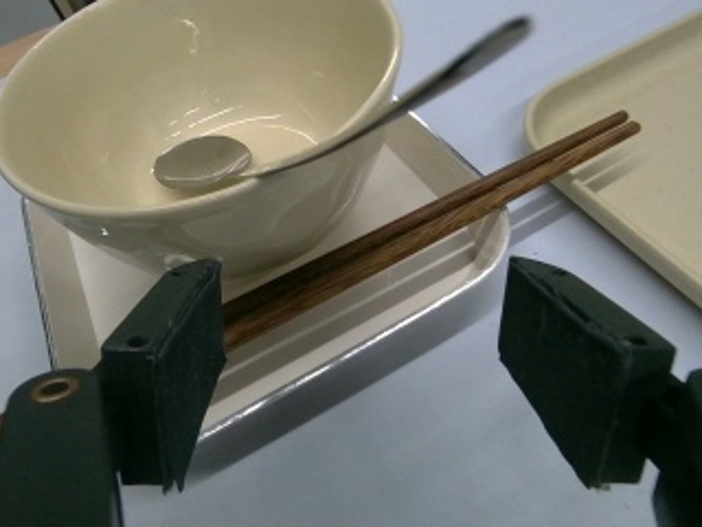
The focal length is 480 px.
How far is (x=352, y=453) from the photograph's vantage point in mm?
135

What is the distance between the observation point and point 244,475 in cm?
13.3

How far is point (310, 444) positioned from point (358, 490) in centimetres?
1.8

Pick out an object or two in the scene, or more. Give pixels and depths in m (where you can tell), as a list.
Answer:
- cream bowl (121, 99): 0.173 m
- small cream rectangular dish (376, 319)
- large beige serving tray (683, 187): 0.173 m
- metal spoon (207, 163): 0.178 m

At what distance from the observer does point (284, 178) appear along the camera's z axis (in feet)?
0.351

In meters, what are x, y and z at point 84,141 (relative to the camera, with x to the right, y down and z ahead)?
(-0.095, -0.043, 0.161)

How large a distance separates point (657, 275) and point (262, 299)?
0.412 feet

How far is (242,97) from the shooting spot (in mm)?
195

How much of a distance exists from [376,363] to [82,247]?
0.128 m

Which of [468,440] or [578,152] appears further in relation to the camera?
[578,152]

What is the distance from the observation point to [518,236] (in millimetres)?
172

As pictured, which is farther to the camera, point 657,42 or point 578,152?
point 657,42

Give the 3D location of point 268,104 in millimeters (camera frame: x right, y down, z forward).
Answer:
(-35, -67, 196)

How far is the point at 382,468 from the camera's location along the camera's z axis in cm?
13.2

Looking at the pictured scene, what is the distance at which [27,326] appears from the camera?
16.7 cm

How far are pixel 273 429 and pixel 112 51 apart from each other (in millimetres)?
144

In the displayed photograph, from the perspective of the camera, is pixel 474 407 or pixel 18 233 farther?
pixel 18 233

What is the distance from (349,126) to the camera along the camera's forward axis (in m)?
0.112
